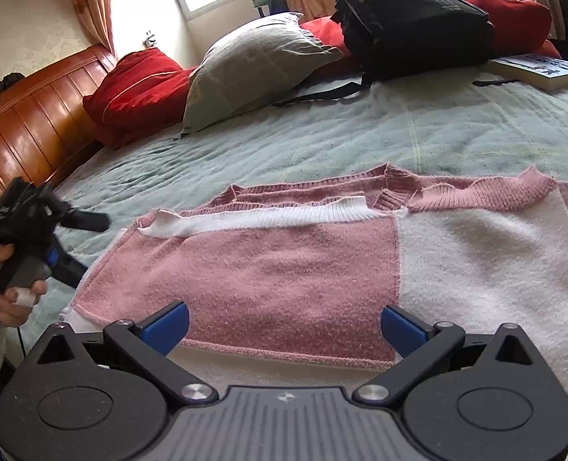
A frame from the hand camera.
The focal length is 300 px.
At what distance from the camera does pixel x=525, y=166 appear? -> Looks like 23.3 centimetres.
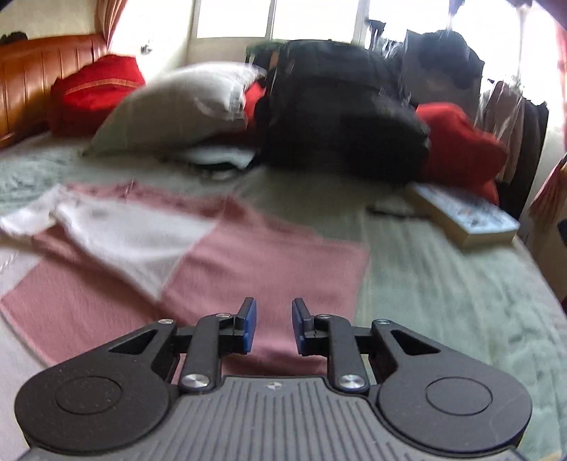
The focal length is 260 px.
At what distance from the camera does pixel x=240, y=46 appear? -> Looks like 188.5 centimetres.
